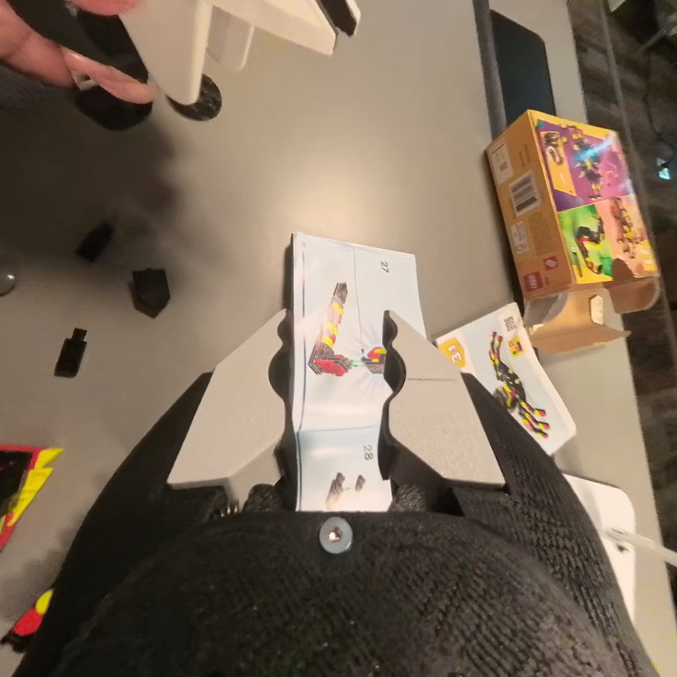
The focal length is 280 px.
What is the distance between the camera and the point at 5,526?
0.124 meters

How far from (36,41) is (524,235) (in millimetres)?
334

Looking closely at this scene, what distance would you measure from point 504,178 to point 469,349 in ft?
0.556

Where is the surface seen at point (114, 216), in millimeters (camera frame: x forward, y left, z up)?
(162, 128, 69)

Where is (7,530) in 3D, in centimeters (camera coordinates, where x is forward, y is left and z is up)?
(12.5, 14.6, -8.5)

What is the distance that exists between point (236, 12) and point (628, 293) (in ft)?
1.344

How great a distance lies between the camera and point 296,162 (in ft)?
0.681

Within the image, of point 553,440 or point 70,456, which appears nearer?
point 70,456

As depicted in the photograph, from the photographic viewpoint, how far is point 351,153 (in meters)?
0.226

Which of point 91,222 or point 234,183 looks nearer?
point 91,222

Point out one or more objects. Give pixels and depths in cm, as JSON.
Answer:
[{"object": "glossy booklet", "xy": [360, 289], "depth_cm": 20.8}]

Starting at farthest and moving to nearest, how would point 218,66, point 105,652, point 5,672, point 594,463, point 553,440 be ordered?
point 594,463 > point 553,440 > point 218,66 > point 5,672 > point 105,652

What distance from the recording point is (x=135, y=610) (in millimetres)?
42

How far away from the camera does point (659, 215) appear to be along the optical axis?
6.604 feet

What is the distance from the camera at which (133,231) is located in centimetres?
16.4

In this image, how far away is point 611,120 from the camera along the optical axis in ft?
6.321

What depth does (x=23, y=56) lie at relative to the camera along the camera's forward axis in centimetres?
12.4

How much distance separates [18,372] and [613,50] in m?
3.592
